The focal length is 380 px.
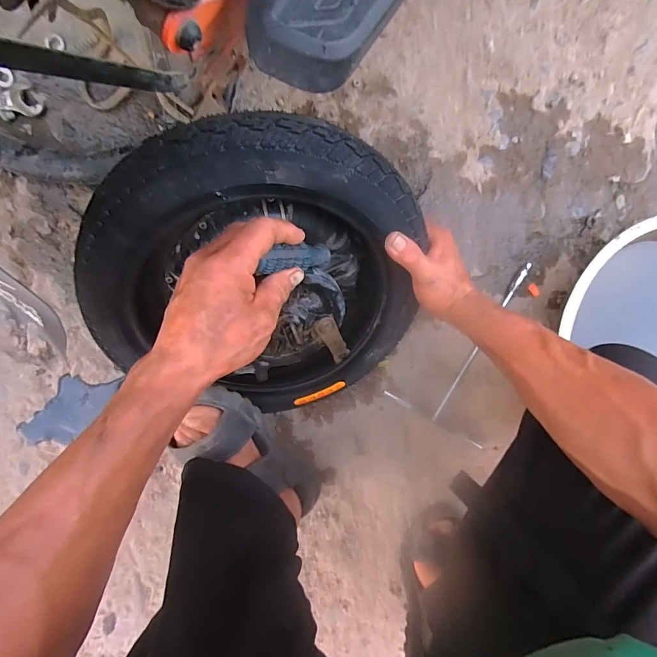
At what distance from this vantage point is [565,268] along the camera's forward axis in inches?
24.31

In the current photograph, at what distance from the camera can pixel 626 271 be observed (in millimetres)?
768

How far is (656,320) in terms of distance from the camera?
0.755 meters

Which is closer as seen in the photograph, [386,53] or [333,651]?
[386,53]

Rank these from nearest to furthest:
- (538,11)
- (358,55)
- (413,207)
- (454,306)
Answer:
(358,55) < (413,207) < (454,306) < (538,11)

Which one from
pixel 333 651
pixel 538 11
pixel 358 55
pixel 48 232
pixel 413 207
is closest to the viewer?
pixel 358 55

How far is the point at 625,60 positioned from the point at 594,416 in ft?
2.070

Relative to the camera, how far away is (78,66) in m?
0.214

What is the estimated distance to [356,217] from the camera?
34.1 cm

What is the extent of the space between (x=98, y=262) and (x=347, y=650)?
700 mm

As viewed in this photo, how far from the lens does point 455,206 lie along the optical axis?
1.896ft

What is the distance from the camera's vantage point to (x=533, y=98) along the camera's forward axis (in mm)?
586

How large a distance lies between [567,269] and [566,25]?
37.3 centimetres

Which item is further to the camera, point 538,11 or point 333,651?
point 333,651

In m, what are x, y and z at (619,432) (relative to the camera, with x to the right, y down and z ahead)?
(0.215, 0.076, 0.285)

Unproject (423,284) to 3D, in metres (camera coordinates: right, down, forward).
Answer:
(0.096, -0.044, 0.387)

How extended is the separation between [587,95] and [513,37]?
0.151 metres

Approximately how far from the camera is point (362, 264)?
17.62 inches

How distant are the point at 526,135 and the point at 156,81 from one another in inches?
21.80

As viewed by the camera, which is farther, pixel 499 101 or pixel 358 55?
pixel 499 101

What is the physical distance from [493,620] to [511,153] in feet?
2.120

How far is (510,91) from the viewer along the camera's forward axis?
0.579 metres

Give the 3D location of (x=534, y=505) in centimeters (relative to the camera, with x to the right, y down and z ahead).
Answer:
(24.0, 20.6, 45.2)
